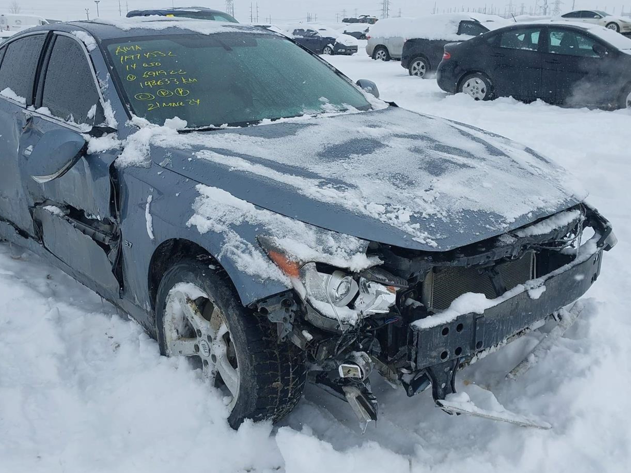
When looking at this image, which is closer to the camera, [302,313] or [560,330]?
[302,313]

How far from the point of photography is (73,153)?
10.0 ft

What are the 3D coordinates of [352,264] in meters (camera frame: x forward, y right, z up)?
(2.27, 0.13, -0.10)

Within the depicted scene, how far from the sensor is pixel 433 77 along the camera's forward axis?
1462cm

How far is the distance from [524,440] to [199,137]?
193 centimetres

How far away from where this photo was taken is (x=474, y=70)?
10.7 meters

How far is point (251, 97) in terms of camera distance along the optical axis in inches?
137

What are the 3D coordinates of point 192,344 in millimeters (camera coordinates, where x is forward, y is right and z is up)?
(2829, -546, -480)

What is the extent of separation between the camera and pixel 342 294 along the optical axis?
2.29 m

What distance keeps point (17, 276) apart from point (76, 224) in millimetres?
1138

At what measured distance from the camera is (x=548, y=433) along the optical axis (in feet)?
8.67

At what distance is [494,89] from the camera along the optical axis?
1059 centimetres

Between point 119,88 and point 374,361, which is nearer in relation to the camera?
point 374,361

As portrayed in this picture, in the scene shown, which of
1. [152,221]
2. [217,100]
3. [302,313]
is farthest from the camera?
[217,100]

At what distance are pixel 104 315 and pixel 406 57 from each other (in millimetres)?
12772

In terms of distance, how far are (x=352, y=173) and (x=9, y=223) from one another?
2635mm

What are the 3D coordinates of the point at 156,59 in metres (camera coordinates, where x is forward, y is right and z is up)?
(3.40, -0.85, 0.95)

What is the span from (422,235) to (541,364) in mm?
1195

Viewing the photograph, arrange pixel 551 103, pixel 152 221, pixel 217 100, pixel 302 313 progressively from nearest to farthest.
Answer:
pixel 302 313 → pixel 152 221 → pixel 217 100 → pixel 551 103

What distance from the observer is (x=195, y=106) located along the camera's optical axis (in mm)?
3251

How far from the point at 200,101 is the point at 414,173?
4.01 ft

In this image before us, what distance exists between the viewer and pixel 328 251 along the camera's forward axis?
2280 millimetres

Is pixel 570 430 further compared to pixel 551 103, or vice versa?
pixel 551 103
